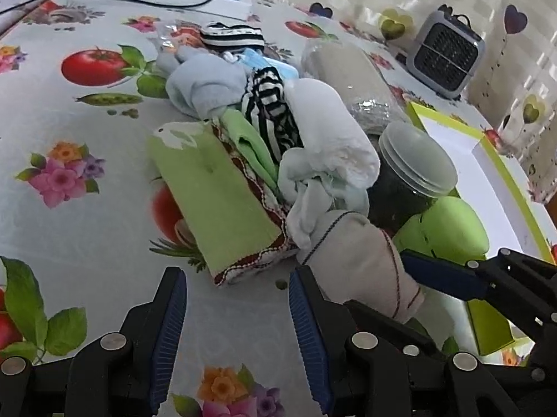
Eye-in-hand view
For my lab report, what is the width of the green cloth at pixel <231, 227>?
about 40 mm
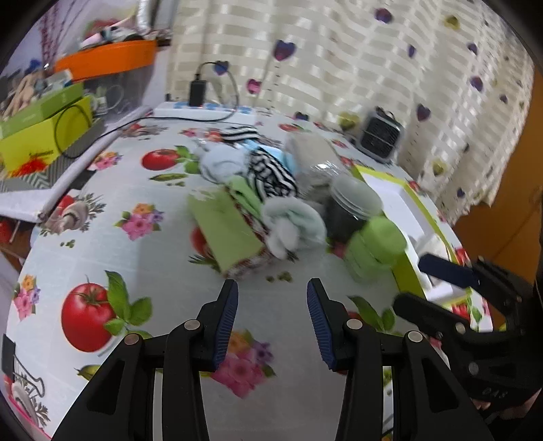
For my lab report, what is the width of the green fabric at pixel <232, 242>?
about 39 mm
